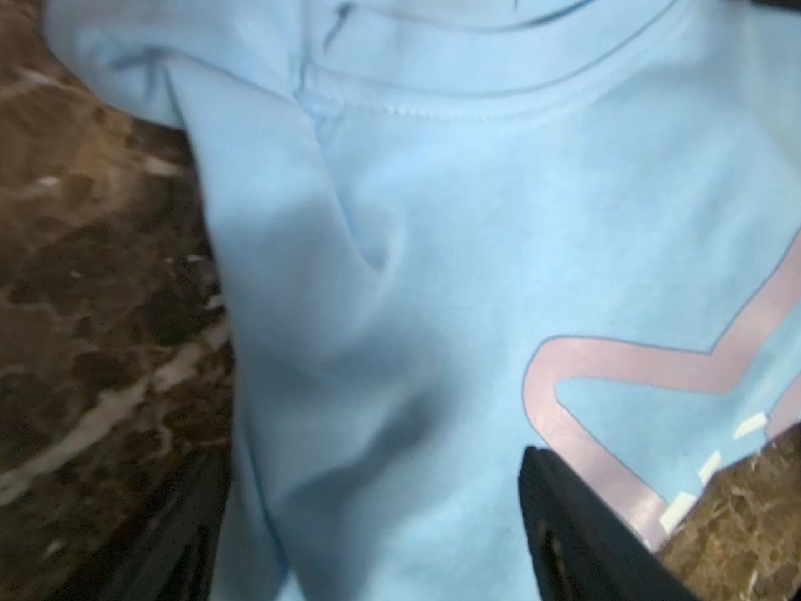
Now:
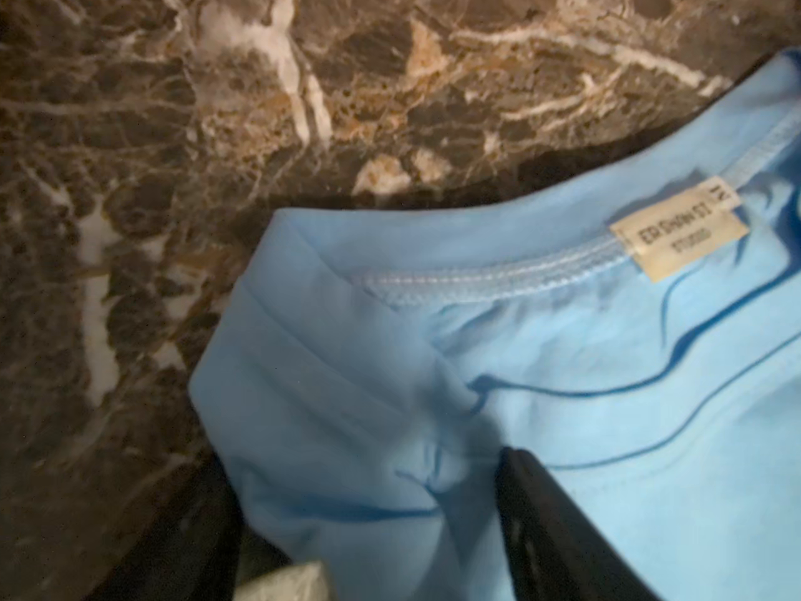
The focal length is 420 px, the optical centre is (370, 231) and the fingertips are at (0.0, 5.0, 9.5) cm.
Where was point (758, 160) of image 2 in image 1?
out of view
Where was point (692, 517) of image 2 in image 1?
[547, 174]
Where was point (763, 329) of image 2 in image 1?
[617, 20]
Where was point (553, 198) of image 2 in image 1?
out of view
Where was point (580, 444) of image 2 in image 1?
[440, 72]
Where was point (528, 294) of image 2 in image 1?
out of view
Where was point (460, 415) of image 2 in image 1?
[324, 35]
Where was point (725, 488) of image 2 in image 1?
[579, 159]
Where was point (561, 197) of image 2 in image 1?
out of view
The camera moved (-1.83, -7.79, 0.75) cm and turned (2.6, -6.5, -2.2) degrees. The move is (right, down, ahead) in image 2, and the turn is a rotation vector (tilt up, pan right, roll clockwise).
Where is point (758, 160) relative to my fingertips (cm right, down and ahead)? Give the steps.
In image 1: out of view, so can't triangulate
Depth ≈ 13.0 cm
Right of the camera = (x - centre x) * depth / focal length = (758 - 370) * 13.0 / 420 = 12.0 cm
Down from the camera = (y - centre y) * depth / focal length = (160 - 231) * 13.0 / 420 = -2.2 cm
From the fingertips = (right, down, depth) - fingertips = (12.0, -2.2, 13.0) - (0.0, 5.0, 9.5) = (12.0, -7.2, 3.5) cm
Between the fingers? no
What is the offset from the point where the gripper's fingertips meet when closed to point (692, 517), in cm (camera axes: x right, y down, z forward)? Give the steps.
In image 1: (547, 174)
Lens distortion: small
Without the rotation = (547, 174) rotated by (-2.6, 6.5, 2.2) degrees = (607, 199)
Shift in y = 199 - 517 = -318 px
Pixels from centre = 199 - 231 = -32 px
Depth = (focal length * move down - pixels from centre * move ahead) / shift = (420 * (-7.79) - (-32) * 0.75) / (-318) = (-3271.8 - (-24)) / (-318) = -3247.8 / (-318) = 10.2 cm
Right of the camera ≈ 7.9 cm
Down from the camera ≈ 6.5 cm
From the fingertips = (right, down, depth) - fingertips = (7.9, 6.5, 10.2) - (0.0, 5.0, 9.5) = (7.9, 1.5, 0.7) cm
Between the fingers? no
